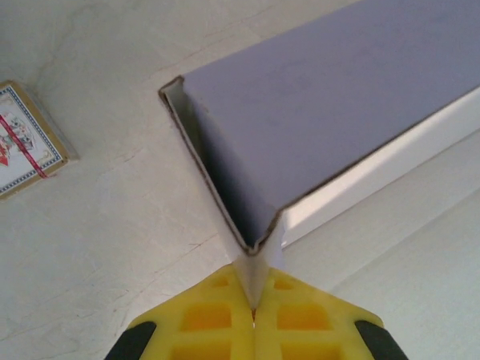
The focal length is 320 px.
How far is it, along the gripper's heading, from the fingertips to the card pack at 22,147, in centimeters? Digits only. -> 10.8
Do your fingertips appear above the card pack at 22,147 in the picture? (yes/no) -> no
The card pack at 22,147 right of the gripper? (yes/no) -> no
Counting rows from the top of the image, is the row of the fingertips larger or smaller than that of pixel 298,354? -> smaller
